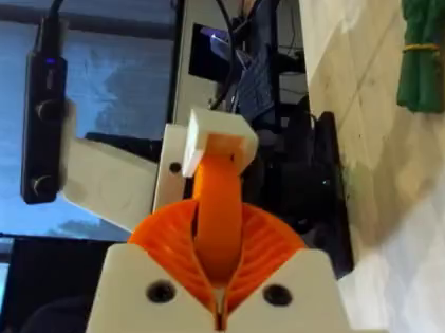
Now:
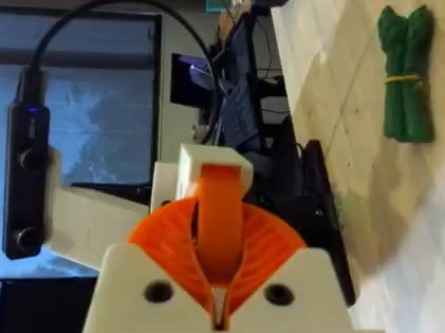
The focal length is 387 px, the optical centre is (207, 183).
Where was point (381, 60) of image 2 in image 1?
[401, 29]
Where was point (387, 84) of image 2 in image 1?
[405, 52]
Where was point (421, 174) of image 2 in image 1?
[429, 146]
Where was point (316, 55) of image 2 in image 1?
[338, 24]
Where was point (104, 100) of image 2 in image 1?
[122, 68]
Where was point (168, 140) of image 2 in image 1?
[183, 110]
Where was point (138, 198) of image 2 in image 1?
[151, 155]
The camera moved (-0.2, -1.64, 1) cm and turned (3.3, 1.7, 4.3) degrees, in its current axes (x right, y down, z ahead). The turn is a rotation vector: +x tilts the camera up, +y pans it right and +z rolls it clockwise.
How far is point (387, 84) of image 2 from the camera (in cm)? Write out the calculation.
Same point in image 1: (405, 52)
Lens distortion: small
With the camera's turn undone = (405, 52) rotated by (-3.3, -1.7, -4.3) degrees = (378, 65)
Parallax in y = 65 - 84 = -19 px
Pixels from centre = 65 - 183 = -118 px
Depth = (focal length * move down - pixels from centre * move ahead) / parallax = (387 * (-1.64) - (-118) * 1) / (-19) = (-634.68 - (-118)) / (-19) = -516.68 / (-19) = 27.2 cm
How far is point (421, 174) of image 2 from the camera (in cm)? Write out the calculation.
Same point in image 1: (429, 146)
Lens distortion: small
With the camera's turn undone = (429, 146) rotated by (-3.3, -1.7, -4.3) degrees = (410, 153)
Parallax in y = 153 - 174 = -21 px
Pixels from centre = 153 - 183 = -30 px
Depth = (focal length * move down - pixels from centre * move ahead) / parallax = (387 * (-1.64) - (-30) * 1) / (-21) = (-634.68 - (-30)) / (-21) = -604.68 / (-21) = 28.8 cm
